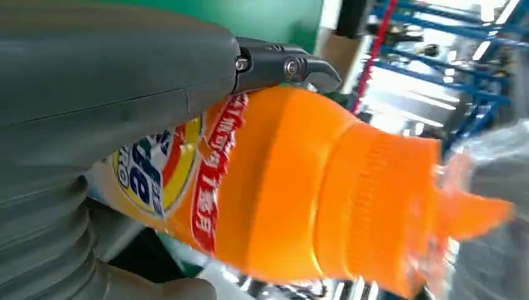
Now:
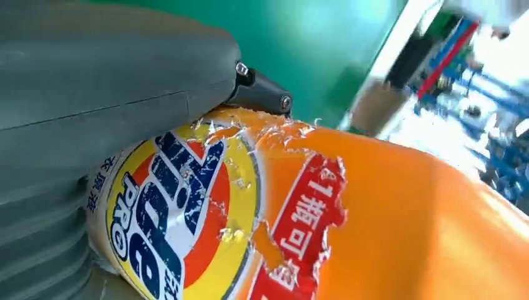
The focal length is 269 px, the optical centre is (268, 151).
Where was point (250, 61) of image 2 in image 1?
hidden
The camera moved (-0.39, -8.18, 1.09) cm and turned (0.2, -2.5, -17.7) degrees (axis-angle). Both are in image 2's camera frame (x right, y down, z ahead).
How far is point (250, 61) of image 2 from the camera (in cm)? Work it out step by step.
Same point in image 1: hidden, so can't triangulate
Depth ~ 40.3 cm
